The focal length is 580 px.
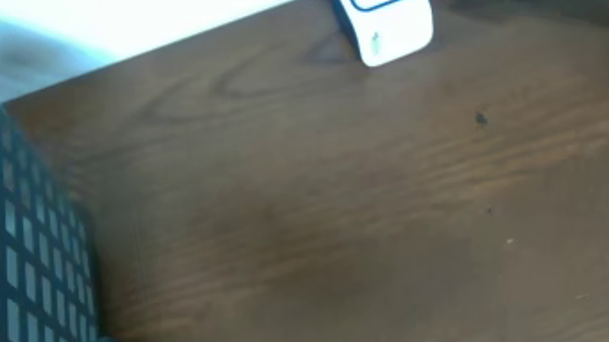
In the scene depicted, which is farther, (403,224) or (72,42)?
(72,42)

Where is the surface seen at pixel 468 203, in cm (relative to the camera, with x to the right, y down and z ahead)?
(15.8, 3.1, 54.6)

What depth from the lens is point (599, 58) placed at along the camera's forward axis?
2.000ft

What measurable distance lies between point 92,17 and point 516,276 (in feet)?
1.751

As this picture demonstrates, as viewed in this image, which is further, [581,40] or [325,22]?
[325,22]

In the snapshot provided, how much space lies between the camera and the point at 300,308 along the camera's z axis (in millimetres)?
522

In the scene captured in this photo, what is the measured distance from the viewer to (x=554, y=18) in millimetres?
651

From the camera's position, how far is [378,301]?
0.512m

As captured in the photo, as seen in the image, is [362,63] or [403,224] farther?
[362,63]

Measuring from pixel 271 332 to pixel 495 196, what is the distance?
244 millimetres

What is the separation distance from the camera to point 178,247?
0.578 metres

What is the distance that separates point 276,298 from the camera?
53.2 cm

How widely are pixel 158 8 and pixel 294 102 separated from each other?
0.660ft

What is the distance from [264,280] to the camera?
0.543 m

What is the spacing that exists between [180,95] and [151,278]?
0.222 m

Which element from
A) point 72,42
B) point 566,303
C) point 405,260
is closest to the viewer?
point 566,303

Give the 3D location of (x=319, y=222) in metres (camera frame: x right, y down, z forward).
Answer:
(0.016, 0.050, 0.565)

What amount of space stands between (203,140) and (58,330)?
0.893ft

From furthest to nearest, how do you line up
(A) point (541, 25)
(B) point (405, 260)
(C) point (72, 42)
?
1. (C) point (72, 42)
2. (A) point (541, 25)
3. (B) point (405, 260)

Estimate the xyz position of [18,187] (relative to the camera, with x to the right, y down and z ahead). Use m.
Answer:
(-0.197, 0.011, 0.425)

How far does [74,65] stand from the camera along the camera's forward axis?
72.2 cm

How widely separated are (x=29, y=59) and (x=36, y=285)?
388 mm

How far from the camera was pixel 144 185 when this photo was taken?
62.5 centimetres
